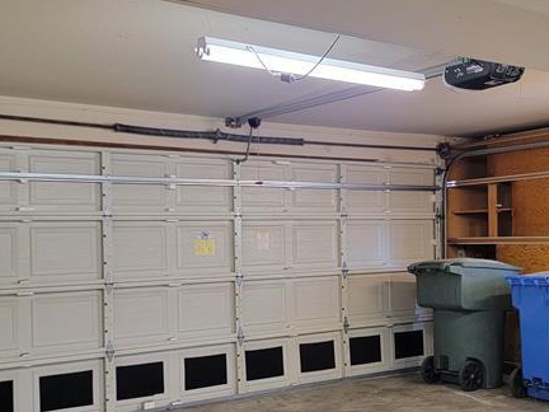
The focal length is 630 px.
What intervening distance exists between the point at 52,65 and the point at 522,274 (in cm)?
477

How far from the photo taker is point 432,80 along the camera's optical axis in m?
4.52

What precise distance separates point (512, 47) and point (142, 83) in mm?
2951

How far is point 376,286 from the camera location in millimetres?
6809

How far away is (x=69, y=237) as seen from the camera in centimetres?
532

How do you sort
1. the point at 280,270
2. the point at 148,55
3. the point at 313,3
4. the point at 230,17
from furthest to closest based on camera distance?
the point at 280,270 > the point at 148,55 > the point at 230,17 > the point at 313,3

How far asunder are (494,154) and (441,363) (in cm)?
249

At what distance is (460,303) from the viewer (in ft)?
19.2

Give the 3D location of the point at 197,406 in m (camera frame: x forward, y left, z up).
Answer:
(5.64, 0.69, -1.80)

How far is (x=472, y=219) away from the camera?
24.8 feet

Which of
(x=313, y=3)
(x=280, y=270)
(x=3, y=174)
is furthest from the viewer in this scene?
(x=280, y=270)

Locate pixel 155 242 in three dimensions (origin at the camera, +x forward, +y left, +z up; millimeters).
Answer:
(5657, 1051, -327)

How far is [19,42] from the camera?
3.71 meters

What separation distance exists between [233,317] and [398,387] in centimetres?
181

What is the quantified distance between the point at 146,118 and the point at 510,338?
430cm

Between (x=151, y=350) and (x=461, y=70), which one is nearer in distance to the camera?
(x=461, y=70)

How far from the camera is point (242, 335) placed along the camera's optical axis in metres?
5.97

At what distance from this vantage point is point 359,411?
210 inches

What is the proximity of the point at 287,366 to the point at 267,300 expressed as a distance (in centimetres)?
71

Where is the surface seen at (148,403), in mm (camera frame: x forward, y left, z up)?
(5477, 1095, -1722)

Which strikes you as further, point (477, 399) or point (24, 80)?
point (477, 399)

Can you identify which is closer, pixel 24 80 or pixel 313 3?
pixel 313 3

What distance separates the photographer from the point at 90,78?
4.54 metres
